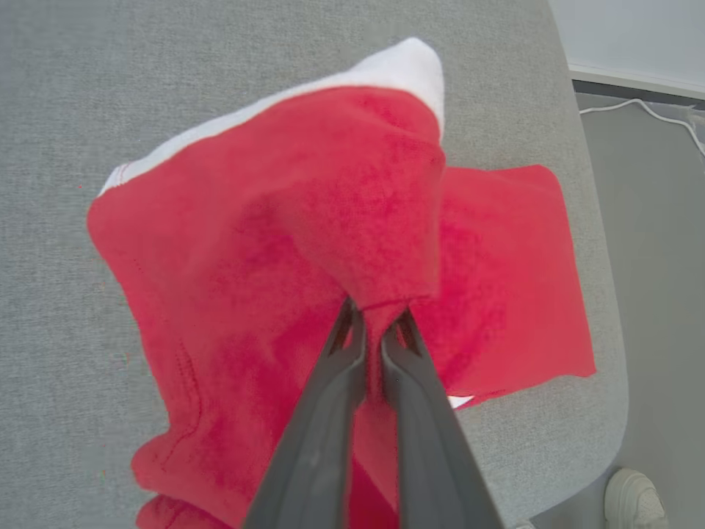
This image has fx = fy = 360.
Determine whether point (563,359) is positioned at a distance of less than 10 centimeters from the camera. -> no
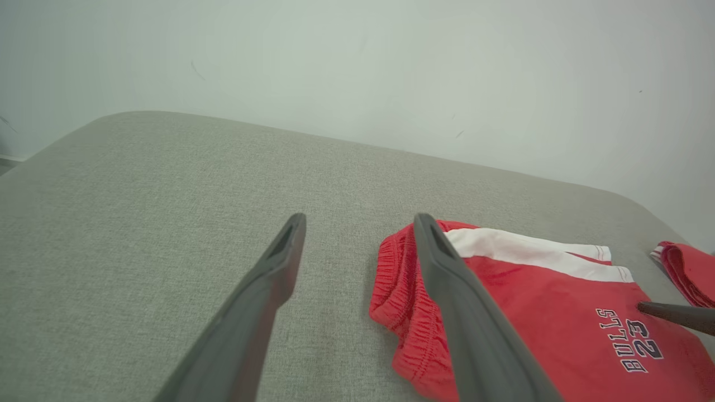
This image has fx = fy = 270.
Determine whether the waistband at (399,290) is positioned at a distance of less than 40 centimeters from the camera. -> yes
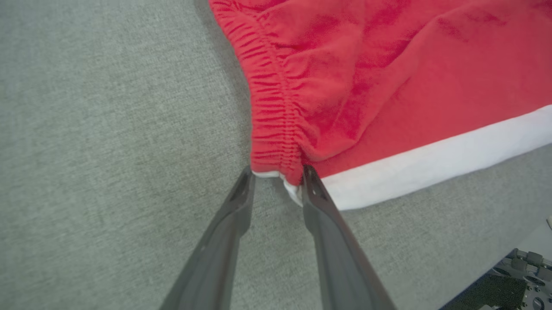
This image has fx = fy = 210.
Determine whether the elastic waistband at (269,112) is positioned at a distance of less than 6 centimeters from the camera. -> no
